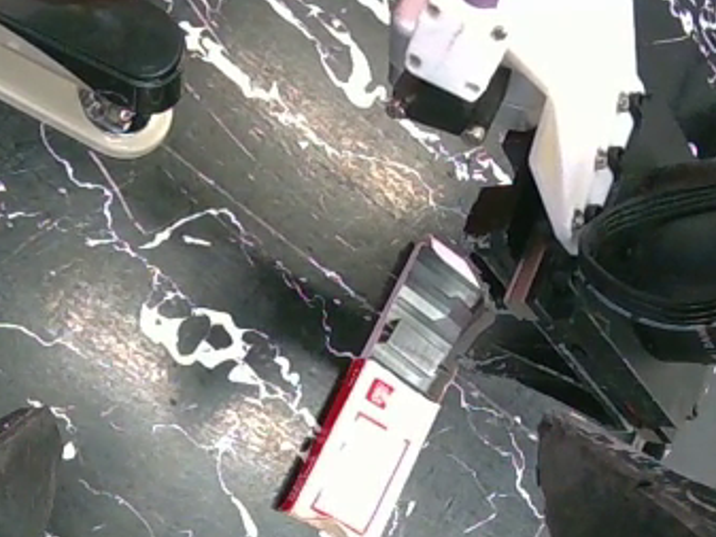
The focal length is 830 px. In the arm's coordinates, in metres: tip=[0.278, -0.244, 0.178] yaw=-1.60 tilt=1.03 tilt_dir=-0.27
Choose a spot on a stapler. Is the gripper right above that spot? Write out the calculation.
Stapler: pixel (32, 28)
Going straight down, the gripper lands at: (123, 422)
Offset right in the image ≈ -0.042 m
Offset up in the image ≈ 0.117 m
Image right, in the arm's axes = (cos(yaw), sin(yaw)) = (cos(-1.60), sin(-1.60)) = (-0.029, -1.000)
Image up, in the arm's axes = (-sin(yaw), cos(yaw)) = (1.000, -0.029)
Move = offset right * image right + offset up * image up = -0.042 * (-0.029, -1.000) + 0.117 * (1.000, -0.029) = (0.118, 0.039) m
Target = tip + move = (0.278, -0.244) + (0.118, 0.039) = (0.396, -0.205) m
Length of the move = sqrt(0.118^2 + 0.039^2) = 0.124 m
Lined up (within 0.02 m)? 0.124 >= 0.02, so no
